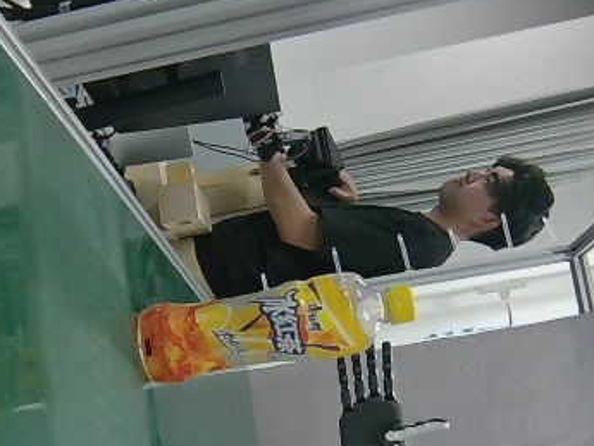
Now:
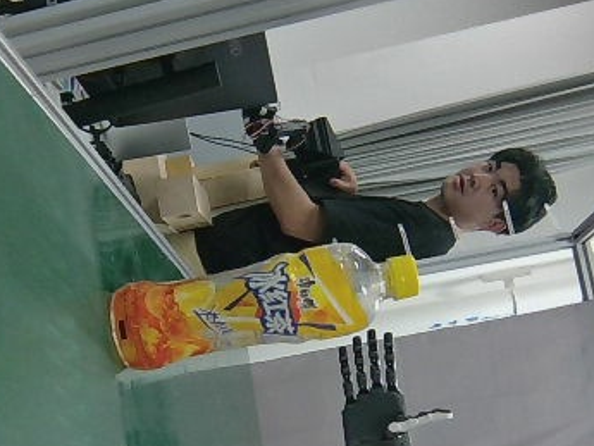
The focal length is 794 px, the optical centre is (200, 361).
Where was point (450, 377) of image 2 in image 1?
[446, 388]
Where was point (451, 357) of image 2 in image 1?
[448, 367]
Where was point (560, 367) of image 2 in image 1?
[556, 379]
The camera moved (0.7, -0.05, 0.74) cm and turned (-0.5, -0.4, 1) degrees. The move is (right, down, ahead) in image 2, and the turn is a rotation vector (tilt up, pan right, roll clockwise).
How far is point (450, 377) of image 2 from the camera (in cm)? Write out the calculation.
In image 1: (446, 388)
Lens distortion: small
Without the rotation = (446, 388) rotated by (0.5, 0.4, -1) degrees = (452, 377)
Disparity in x = 452 − 450 = 2 px, too small to triangulate
Depth by eye ≈ 168.8 cm
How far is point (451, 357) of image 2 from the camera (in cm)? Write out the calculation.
In image 1: (448, 367)
Lens distortion: small
Without the rotation = (448, 367) rotated by (0.5, 0.4, -1) degrees = (454, 356)
Disparity in x = 454 − 451 = 3 px, too small to triangulate
Depth by eye ≈ 169.0 cm
